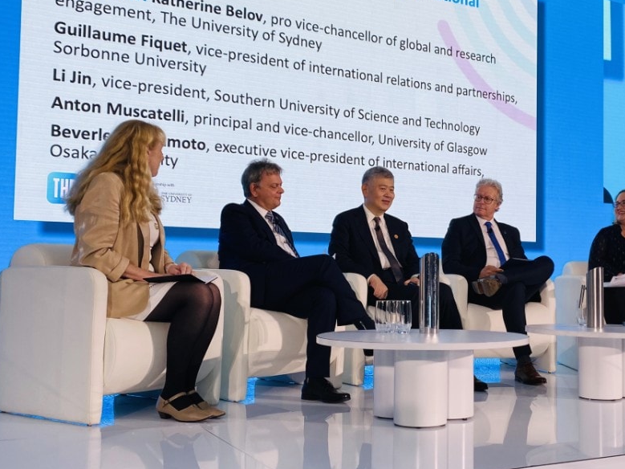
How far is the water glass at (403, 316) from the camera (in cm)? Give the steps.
Endpoints: (403, 300), (405, 332)
True span: about 10.8 cm
Span in pixels = sqrt((405 - 403)^2 + (332 - 300)^2) = 32 px
Focal length: about 810 px
Distance from the camera = focal length * true span / span in pixels = 810 * 10.8 / 32 = 273.4 cm
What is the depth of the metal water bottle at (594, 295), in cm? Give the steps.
Endpoints: (595, 267), (595, 330)
True span: about 25.6 cm
Span in pixels = 330 - 267 = 63 px
Distance from the camera = focal length * true span / span in pixels = 810 * 25.6 / 63 = 329.1 cm
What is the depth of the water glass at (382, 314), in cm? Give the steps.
Endpoints: (383, 300), (384, 331)
True span: about 10.4 cm
Span in pixels = sqrt((384 - 383)^2 + (331 - 300)^2) = 31 px
Distance from the camera = focal length * true span / span in pixels = 810 * 10.4 / 31 = 271.7 cm
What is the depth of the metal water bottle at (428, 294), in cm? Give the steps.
Endpoints: (429, 252), (429, 335)
True span: about 28.3 cm
Span in pixels = 335 - 252 = 83 px
Distance from the camera = focal length * true span / span in pixels = 810 * 28.3 / 83 = 276.2 cm
